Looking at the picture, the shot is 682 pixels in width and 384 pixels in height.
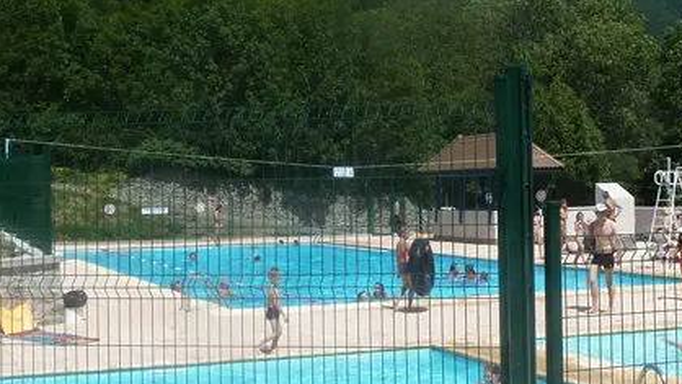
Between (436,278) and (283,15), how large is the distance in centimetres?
3074

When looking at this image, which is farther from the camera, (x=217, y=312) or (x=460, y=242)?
(x=217, y=312)

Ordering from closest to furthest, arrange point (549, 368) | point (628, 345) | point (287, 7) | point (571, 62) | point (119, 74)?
1. point (549, 368)
2. point (628, 345)
3. point (119, 74)
4. point (287, 7)
5. point (571, 62)

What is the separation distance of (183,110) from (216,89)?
22110 millimetres

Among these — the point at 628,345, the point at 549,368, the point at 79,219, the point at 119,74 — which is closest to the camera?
the point at 549,368

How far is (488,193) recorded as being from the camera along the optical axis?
5.52 meters

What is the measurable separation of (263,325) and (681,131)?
42593 mm

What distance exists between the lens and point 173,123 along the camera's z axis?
19.9 feet

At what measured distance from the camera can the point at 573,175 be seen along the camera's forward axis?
43296 millimetres

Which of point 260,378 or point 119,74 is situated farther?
point 119,74

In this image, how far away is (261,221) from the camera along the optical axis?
5907 mm

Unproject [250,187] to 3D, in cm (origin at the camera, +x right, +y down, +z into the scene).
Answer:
(-50, -3, 583)

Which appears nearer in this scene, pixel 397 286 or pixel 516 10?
pixel 397 286

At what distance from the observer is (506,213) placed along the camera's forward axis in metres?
5.43

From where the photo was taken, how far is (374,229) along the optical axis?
584cm

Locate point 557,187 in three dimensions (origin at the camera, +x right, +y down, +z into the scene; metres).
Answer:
(8.53, -0.22, 42.78)

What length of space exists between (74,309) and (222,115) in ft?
11.0

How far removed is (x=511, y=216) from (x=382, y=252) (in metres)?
0.88

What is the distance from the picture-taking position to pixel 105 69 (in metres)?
32.5

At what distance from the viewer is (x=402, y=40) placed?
41279 mm

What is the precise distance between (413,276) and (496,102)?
1.65m

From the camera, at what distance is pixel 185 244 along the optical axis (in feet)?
20.0

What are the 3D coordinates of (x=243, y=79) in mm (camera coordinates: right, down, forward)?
(-2619, -3036, 28602)
